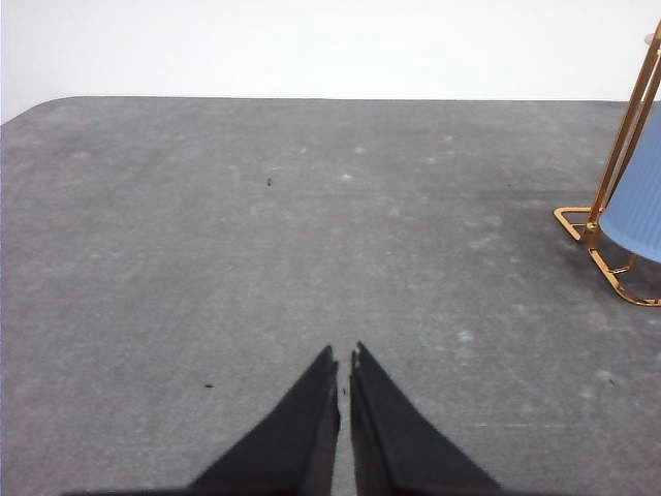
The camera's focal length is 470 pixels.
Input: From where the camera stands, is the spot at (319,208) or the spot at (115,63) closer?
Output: The spot at (319,208).
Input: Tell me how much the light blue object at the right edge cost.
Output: I can't tell its price from a photo.
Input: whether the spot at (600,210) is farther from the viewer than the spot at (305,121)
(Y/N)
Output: N.
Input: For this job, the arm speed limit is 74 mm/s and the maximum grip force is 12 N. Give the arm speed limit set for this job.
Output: 74 mm/s
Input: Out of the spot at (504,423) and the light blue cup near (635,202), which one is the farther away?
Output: The light blue cup near (635,202).
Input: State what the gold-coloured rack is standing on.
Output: The dark grey surface
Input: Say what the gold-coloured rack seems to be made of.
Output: Metal
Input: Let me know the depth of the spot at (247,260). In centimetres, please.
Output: 34.7 cm.
